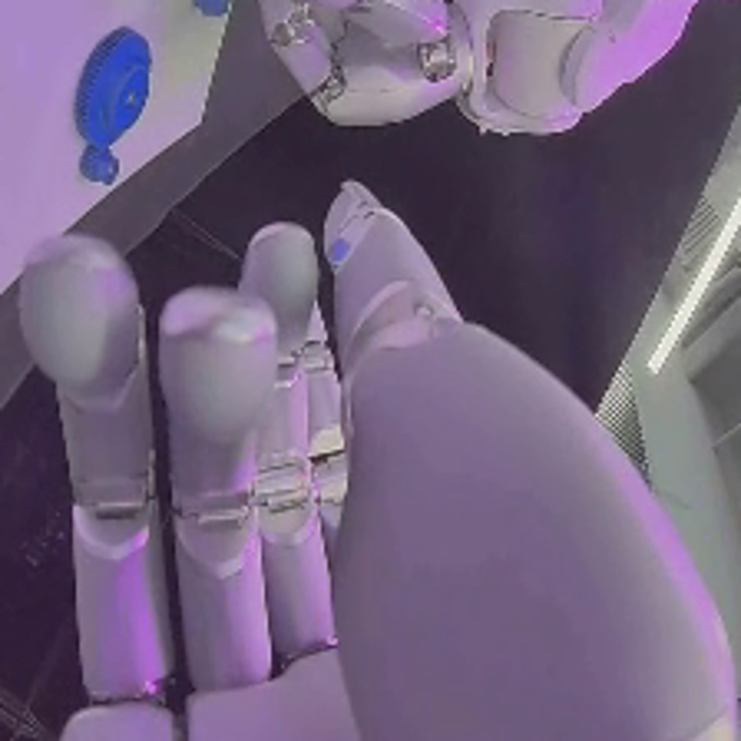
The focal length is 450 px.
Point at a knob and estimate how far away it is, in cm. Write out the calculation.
Pixel: (114, 90)
Edge pixels: (106, 147), (119, 29)
Size in the image = √((119 - 106)² + (147 - 29)²) = 119 px
Real size ≈ 5.8 cm
Depth = focal length · real size / size in the image = 450 · 5.8 / 119 = 21.9 cm
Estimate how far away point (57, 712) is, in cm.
47.1
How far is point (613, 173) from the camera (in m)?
1.141
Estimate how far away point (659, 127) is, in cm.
109.5
